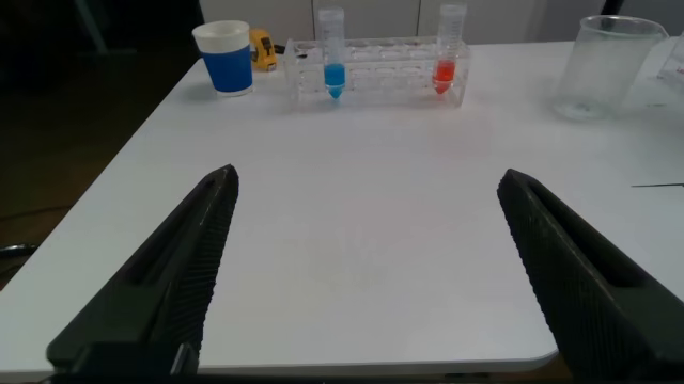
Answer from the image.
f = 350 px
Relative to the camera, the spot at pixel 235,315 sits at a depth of 24 centimeters.
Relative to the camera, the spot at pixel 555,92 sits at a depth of 49 centimeters.
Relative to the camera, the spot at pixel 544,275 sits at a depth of 9 centimeters.
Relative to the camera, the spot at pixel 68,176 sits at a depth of 165 centimeters.
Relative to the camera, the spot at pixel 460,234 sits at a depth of 29 centimeters.
